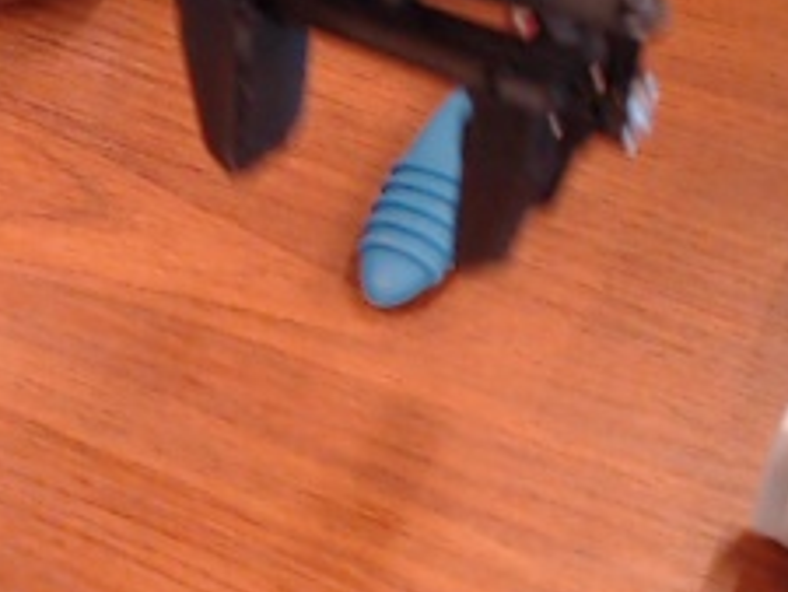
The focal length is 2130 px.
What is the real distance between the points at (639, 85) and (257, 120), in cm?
8.4
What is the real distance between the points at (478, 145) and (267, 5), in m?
0.053
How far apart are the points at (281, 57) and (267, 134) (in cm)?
1.8
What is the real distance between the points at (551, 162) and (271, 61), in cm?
6.7
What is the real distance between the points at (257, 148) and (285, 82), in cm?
1.5
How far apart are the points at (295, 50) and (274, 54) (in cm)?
0.9
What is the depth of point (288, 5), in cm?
41.0
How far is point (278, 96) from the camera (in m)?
0.437
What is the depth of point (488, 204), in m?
0.396
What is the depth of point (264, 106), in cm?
43.3
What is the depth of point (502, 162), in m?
0.387
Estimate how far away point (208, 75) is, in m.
0.421
